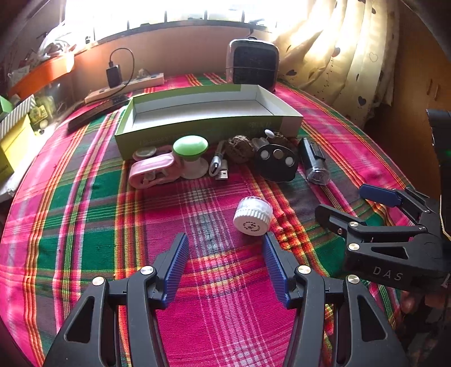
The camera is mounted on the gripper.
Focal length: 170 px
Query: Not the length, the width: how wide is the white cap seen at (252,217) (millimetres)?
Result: Probably around 25 millimetres.
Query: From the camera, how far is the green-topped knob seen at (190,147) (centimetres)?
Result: About 15 centimetres.
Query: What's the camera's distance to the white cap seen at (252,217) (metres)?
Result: About 0.11 metres.
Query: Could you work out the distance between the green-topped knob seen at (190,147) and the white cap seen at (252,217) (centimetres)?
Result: Just about 9 centimetres.
